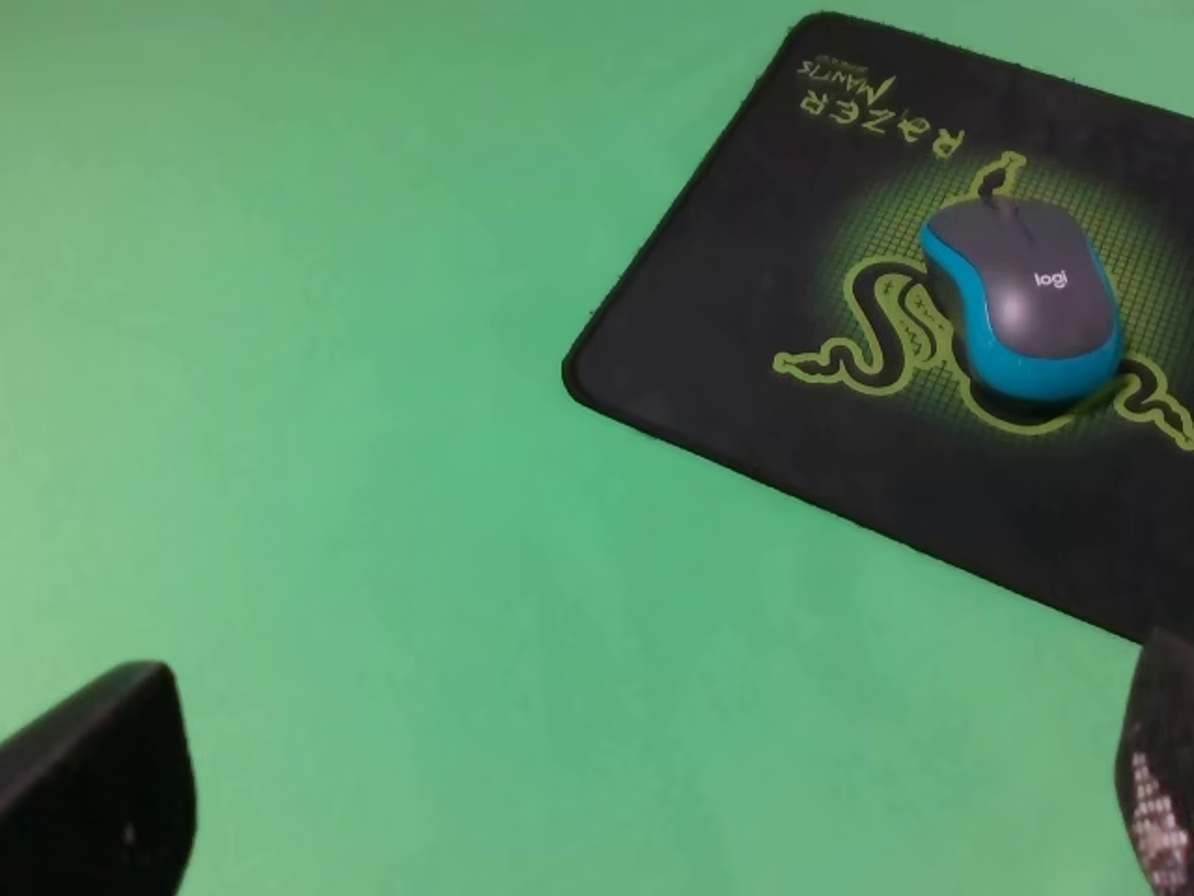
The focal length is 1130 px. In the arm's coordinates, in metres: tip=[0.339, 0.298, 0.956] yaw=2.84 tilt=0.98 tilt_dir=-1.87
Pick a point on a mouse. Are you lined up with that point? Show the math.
Mouse: pixel (1017, 275)
Spot straight below the gripper: below the image
Error right in the image ≈ 0.143 m
Error up in the image ≈ 0.229 m
Image right, in the arm's axes = (cos(yaw), sin(yaw)) = (cos(2.84), sin(2.84)) = (-0.955, 0.297)
Image up, in the arm's axes = (-sin(yaw), cos(yaw)) = (-0.297, -0.955)
Move = error right × image right + error up × image up = 0.143 × (-0.955, 0.297) + 0.229 × (-0.297, -0.955) = (-0.205, -0.176) m
Target = tip + move = (0.339, 0.298) + (-0.205, -0.176) = (0.134, 0.122) m
Distance to move = √((-0.205)² + (-0.176)²) = 0.270 m
Lined up (within 0.02 m)? 0.270 ≥ 0.02, so no
